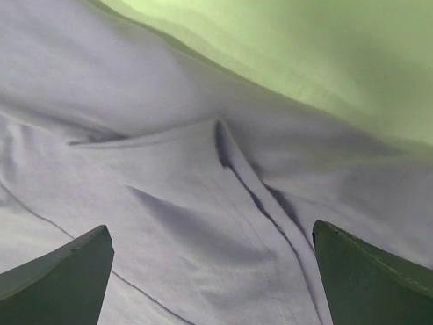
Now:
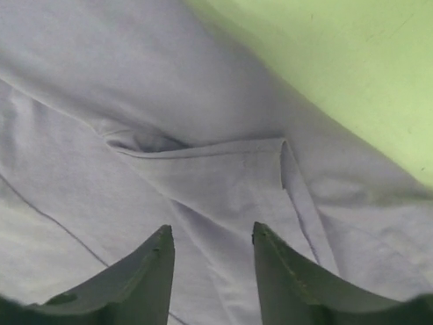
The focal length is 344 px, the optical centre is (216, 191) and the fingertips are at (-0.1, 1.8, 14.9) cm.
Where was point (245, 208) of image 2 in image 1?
[197, 192]
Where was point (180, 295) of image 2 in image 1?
[162, 284]
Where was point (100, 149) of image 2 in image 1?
[74, 156]
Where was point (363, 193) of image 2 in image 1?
[303, 163]
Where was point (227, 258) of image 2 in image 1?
[191, 242]
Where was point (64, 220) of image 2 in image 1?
[58, 221]
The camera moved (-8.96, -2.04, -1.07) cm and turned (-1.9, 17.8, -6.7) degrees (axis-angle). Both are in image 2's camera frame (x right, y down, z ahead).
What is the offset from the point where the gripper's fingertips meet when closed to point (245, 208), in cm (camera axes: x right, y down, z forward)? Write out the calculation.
Match in image 1: (197, 192)
Lens distortion: small
Without the rotation = (197, 192) rotated by (1.9, -17.8, 6.7) degrees = (85, 171)
Shift in x = 85 - 245 = -160 px
Pixels from centre = 85 - 216 = -131 px
Depth = (focal length * move right - pixels from centre * move ahead) / shift = (344 * (-8.96) - (-131) * (-1.07)) / (-160) = (-3082.24 - 140.17) / (-160) = -3222.41 / (-160) = 20.1 cm
Right of the camera = (x - centre x) * depth / focal length = (245 - 216) * 20.1 / 344 = 1.7 cm
Down from the camera = (y - centre y) * depth / focal length = (208 - 191) * 20.1 / 344 = 1.0 cm
From the fingertips = (right, down, depth) - fingertips = (1.7, 1.0, 20.1) - (-0.1, 1.8, 14.9) = (1.8, -0.8, 5.2) cm
Is that point where the fingertips would close? no
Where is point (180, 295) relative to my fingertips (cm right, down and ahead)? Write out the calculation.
Match in image 1: (162, 284)
Lens distortion: small
Without the rotation = (162, 284) rotated by (1.9, -17.8, 6.7) degrees = (33, 267)
Shift in x = 33 - 180 = -147 px
Pixels from centre = 33 - 216 = -183 px
Depth = (focal length * move right - pixels from centre * move ahead) / shift = (344 * (-8.96) - (-183) * (-1.07)) / (-147) = (-3082.24 - 195.81) / (-147) = -3278.05 / (-147) = 22.3 cm
Right of the camera = (x - centre x) * depth / focal length = (180 - 216) * 22.3 / 344 = -2.3 cm
Down from the camera = (y - centre y) * depth / focal length = (295 - 191) * 22.3 / 344 = 6.7 cm
From the fingertips = (right, down, depth) - fingertips = (-2.3, 6.7, 22.3) - (-0.1, 1.8, 14.9) = (-2.2, 4.9, 7.4) cm
Is that point where the fingertips would close? no
